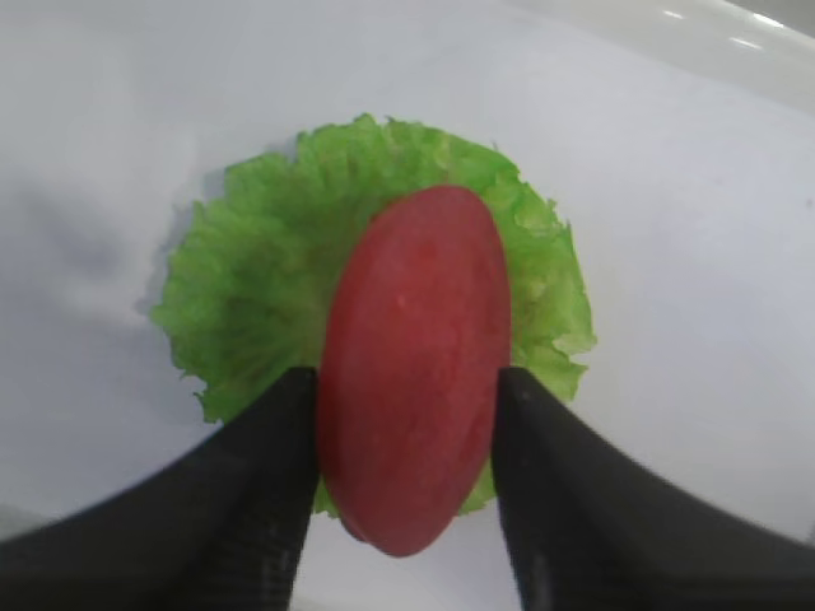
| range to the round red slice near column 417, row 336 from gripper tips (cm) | 2 |
